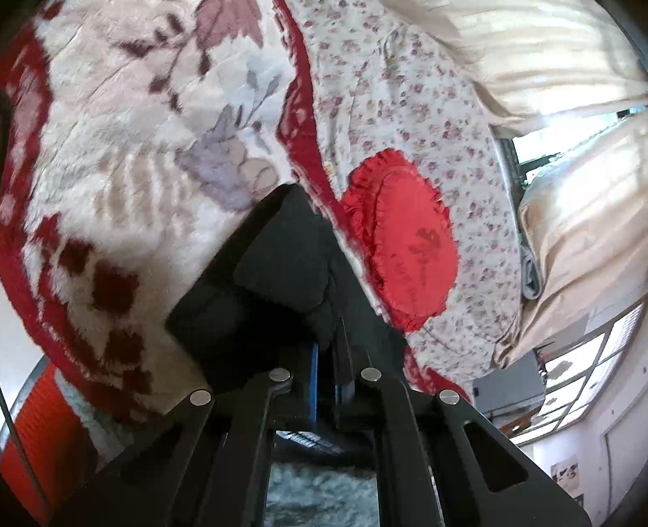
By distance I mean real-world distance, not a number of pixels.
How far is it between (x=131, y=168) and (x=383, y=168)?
1.713 feet

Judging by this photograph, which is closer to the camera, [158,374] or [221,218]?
[158,374]

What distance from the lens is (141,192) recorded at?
0.125m

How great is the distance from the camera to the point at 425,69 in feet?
1.681

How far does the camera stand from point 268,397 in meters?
0.067

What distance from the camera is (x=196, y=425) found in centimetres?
5.2

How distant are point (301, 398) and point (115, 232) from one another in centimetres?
13.2

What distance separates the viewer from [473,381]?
1137 mm

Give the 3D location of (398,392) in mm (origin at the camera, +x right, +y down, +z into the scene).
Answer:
(23, 39, 68)

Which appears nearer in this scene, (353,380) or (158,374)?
(353,380)

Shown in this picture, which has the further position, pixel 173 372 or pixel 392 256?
pixel 392 256

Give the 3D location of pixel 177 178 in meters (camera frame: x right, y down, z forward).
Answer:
(-0.106, -0.062, 0.155)

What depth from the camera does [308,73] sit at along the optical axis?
13.81 inches

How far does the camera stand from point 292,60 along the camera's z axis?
0.896 ft

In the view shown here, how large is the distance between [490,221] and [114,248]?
0.912m

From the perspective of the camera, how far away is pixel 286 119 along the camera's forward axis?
0.320 m

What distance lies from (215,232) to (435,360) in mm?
933

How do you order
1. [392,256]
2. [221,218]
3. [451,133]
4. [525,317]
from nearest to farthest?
1. [221,218]
2. [392,256]
3. [451,133]
4. [525,317]

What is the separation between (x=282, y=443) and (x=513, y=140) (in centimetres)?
139.0

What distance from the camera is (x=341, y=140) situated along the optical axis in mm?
518

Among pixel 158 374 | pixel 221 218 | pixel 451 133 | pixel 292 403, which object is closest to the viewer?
pixel 292 403

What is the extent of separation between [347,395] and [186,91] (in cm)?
21.4

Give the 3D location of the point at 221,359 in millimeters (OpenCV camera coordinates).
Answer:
(-60, 56, 133)
